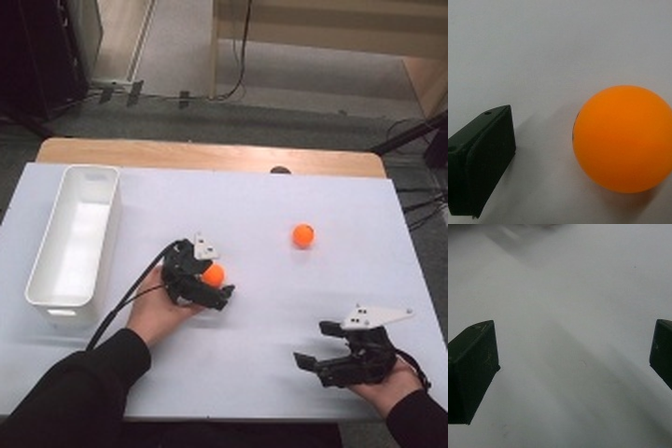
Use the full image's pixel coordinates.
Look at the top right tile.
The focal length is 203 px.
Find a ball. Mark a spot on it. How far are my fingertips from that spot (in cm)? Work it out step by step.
Where the fingertips would meet: at (602, 123), depth ≈ 11.2 cm
Ball: at (626, 138), depth ≈ 6.4 cm
Ahead = object depth − fingertip depth = 6.4 − 11.2 = -4.8 cm
Right of the fingertips ≈ 0.3 cm
Down from the fingertips ≈ 0.2 cm
Straight-line distance = √(ahead² + right² + down²) = √((-4.8)² + 0.3² + 0.2²) = 4.8 cm
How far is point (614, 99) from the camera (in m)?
0.068
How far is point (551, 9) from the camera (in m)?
0.138
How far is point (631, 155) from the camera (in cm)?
6.4
